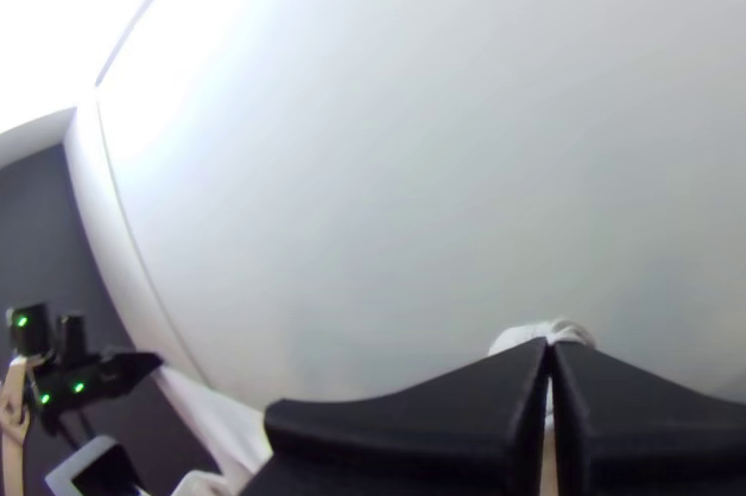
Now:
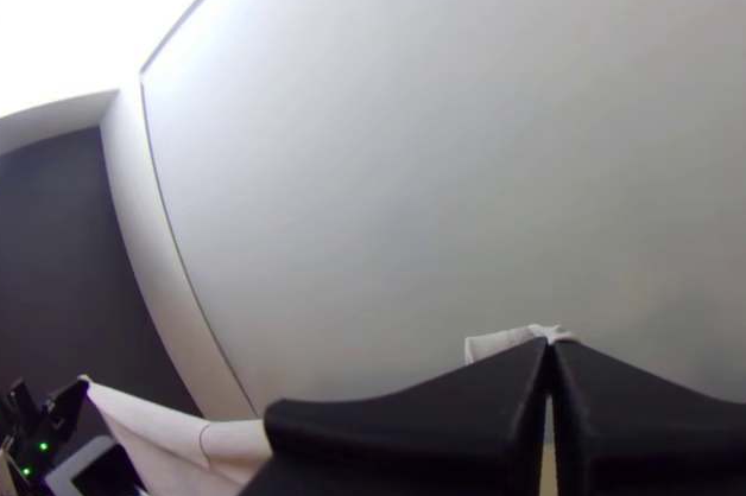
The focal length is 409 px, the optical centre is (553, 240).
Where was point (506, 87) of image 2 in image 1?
[462, 67]
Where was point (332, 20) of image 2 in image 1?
[274, 6]
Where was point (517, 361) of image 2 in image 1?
on the gripper
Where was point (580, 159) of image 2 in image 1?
[549, 146]
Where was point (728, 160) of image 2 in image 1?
[721, 143]
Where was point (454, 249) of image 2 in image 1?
[414, 252]
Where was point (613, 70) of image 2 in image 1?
[585, 42]
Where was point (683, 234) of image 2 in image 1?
[670, 228]
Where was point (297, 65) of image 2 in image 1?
[241, 58]
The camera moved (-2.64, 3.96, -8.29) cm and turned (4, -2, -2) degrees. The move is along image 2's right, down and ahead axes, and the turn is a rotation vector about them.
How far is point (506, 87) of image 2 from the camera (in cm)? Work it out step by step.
In image 1: (462, 67)
Lens distortion: too large to triangulate
Depth by eye ≈ 64.6 cm
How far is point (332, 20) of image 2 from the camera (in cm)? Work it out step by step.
In image 1: (274, 6)
Lens distortion: too large to triangulate
Depth by eye ≈ 64.3 cm
